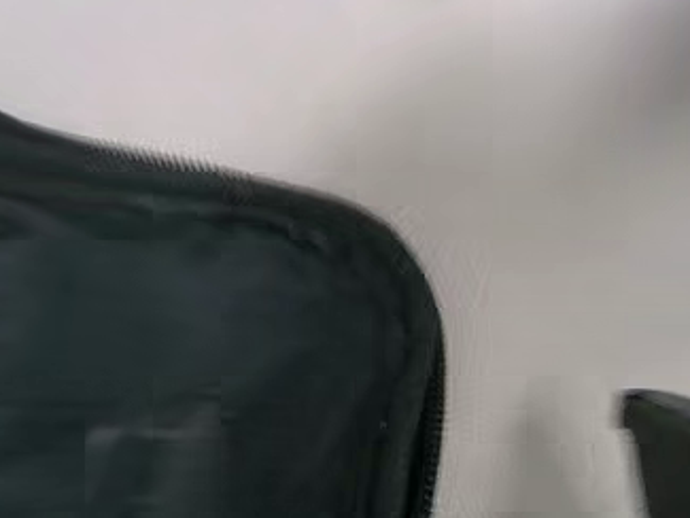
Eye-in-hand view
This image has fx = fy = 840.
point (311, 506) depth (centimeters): 12.0
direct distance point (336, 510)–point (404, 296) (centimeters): 4.2
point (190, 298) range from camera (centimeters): 15.1
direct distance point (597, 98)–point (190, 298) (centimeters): 9.1
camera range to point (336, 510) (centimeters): 11.8
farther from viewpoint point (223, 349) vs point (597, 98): point (597, 98)
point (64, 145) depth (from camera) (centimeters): 17.8
